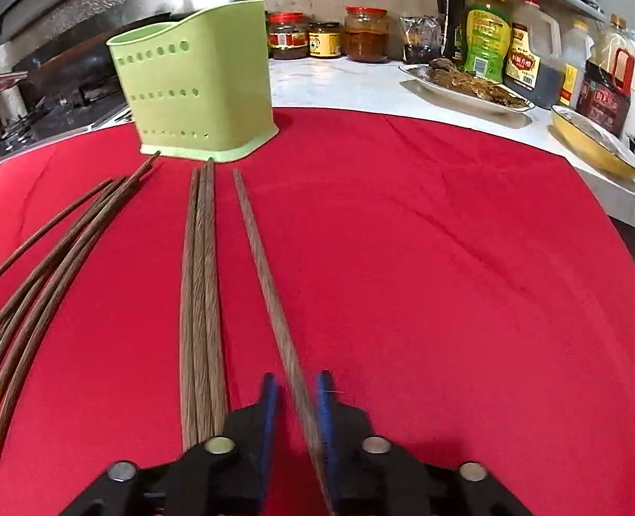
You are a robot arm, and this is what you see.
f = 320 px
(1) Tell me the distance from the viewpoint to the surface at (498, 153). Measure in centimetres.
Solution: Around 28.5 cm
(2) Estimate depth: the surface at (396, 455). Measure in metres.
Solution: Around 0.067 m
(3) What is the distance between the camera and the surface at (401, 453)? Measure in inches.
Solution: Around 2.7 in
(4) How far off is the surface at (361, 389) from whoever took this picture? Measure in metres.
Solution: Around 0.126 m
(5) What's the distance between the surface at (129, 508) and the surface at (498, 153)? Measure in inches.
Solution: Around 14.7 in
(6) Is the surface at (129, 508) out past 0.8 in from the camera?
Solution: Yes
